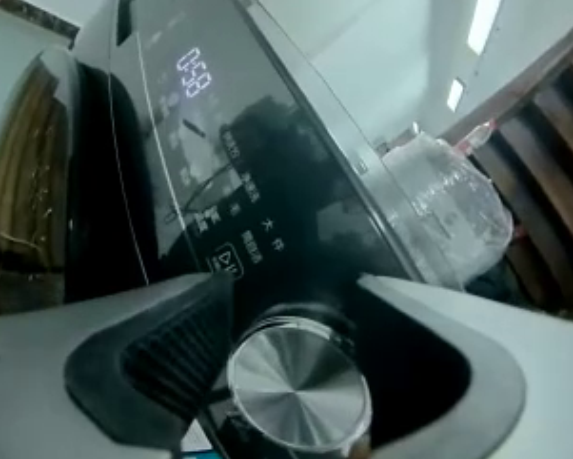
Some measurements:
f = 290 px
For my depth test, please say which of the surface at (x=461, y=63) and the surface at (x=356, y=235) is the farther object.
surface at (x=461, y=63)

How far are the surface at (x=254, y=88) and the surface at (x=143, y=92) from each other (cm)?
10.1

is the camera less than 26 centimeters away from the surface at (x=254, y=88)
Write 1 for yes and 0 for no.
1

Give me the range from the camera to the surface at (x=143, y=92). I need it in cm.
18.2

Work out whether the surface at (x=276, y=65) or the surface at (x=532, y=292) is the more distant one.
surface at (x=532, y=292)

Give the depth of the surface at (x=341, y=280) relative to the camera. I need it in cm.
13.4

